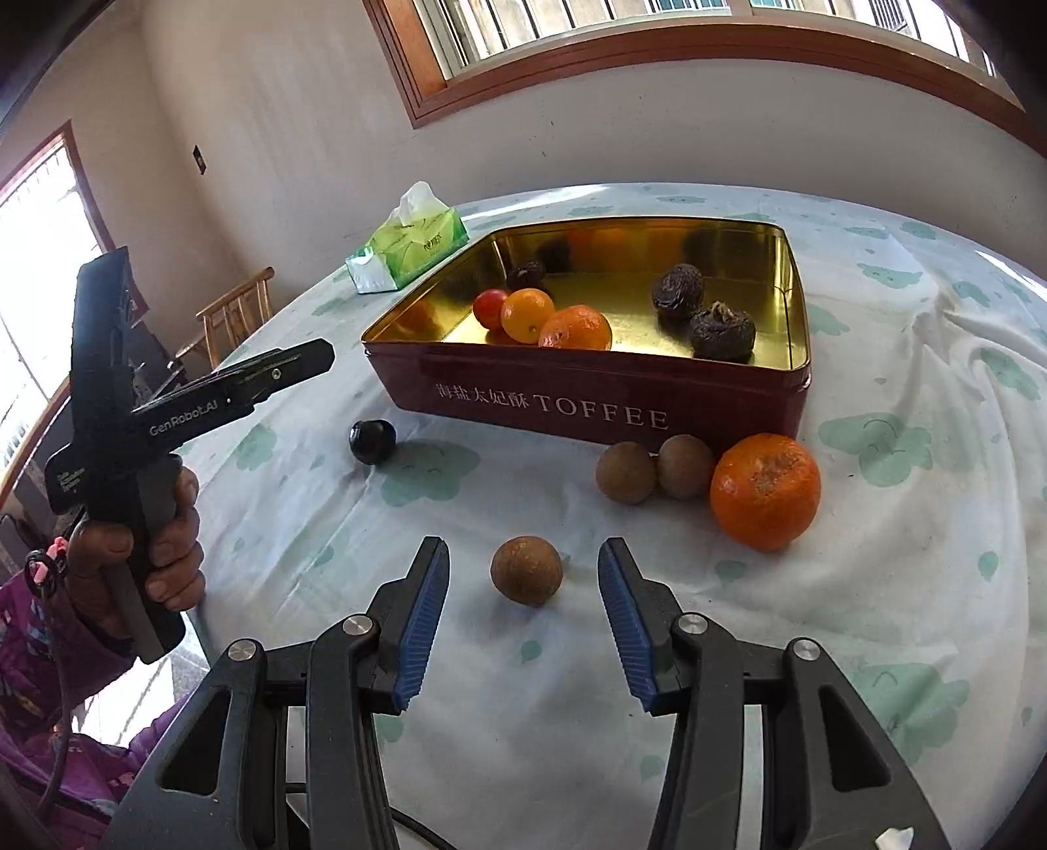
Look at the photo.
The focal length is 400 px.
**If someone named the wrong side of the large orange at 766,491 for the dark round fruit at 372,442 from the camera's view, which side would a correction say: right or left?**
left

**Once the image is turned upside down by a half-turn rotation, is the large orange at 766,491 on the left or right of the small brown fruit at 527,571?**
left

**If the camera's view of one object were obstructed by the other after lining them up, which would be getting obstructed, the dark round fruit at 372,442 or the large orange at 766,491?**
the dark round fruit

